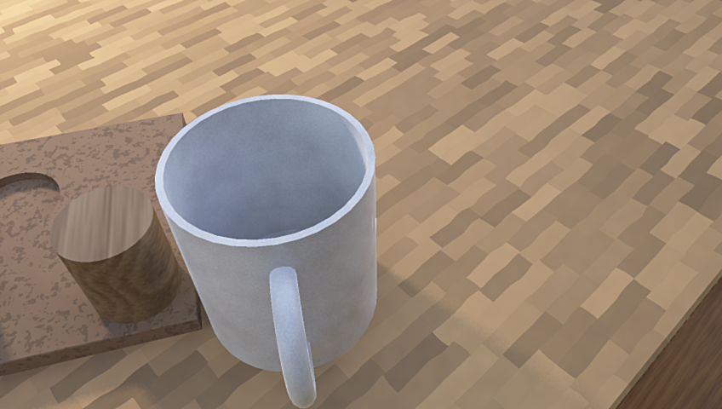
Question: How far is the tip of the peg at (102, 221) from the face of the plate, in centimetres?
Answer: 4.9 cm

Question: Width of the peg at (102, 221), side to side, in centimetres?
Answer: 4.4 cm

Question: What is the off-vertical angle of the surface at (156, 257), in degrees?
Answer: 0 deg

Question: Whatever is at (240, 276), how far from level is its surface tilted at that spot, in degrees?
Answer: 90 deg

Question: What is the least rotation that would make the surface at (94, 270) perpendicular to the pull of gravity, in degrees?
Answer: 90 deg

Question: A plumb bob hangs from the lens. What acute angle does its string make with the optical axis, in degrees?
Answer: 42 deg

